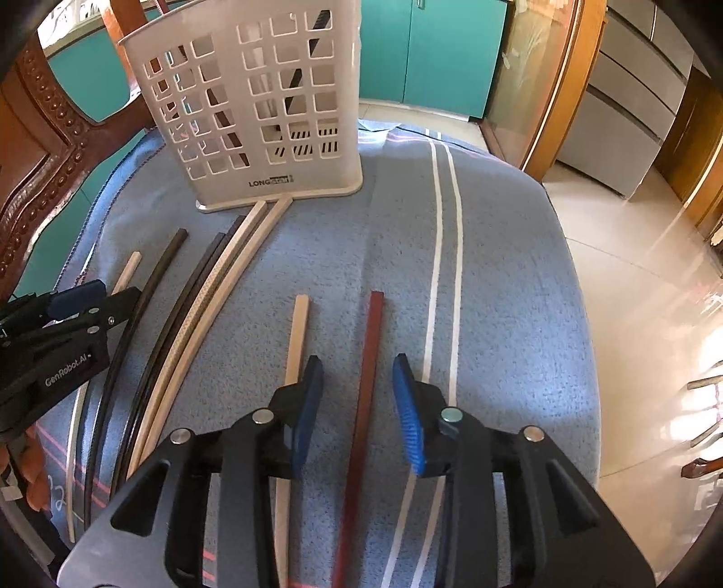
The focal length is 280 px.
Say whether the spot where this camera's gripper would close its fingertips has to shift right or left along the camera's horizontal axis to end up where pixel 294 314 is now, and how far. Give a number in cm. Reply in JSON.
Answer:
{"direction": "left", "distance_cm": 3.3}

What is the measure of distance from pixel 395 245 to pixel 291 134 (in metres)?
0.096

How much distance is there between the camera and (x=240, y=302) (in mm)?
146

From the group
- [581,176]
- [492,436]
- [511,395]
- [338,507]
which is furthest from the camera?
[581,176]

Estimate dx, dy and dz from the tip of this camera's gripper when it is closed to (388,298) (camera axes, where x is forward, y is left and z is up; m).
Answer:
(0.016, -0.015, 0.034)

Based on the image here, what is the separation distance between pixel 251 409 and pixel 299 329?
4.6cm

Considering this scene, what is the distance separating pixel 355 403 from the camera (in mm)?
118

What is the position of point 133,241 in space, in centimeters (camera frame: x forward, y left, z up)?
(17.1, 18.4, 4.3)

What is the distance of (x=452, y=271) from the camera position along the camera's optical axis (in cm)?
15.1

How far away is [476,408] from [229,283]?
5.72 inches

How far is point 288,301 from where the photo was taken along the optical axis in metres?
0.145

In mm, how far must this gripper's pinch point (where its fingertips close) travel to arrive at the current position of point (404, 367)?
27

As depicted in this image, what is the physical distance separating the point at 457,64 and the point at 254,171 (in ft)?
4.465

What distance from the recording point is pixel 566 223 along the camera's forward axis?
0.831m

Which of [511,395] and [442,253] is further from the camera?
[442,253]

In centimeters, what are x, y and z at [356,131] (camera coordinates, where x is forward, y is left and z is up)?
(15.7, 0.0, 10.4)

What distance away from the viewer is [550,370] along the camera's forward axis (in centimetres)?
11.3

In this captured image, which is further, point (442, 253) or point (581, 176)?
point (581, 176)

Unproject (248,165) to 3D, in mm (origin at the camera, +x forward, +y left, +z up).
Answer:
(165, 74, 88)

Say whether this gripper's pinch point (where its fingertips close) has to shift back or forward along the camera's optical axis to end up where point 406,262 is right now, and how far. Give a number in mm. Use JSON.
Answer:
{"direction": "forward", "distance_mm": 26}

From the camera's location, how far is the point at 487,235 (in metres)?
0.162

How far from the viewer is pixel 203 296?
144 millimetres

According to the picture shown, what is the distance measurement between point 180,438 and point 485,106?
5.247ft

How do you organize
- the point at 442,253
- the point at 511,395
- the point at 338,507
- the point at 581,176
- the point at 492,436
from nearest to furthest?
the point at 492,436 → the point at 338,507 → the point at 511,395 → the point at 442,253 → the point at 581,176

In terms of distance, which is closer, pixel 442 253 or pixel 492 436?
pixel 492 436

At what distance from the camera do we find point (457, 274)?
150mm

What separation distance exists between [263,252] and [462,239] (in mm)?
123
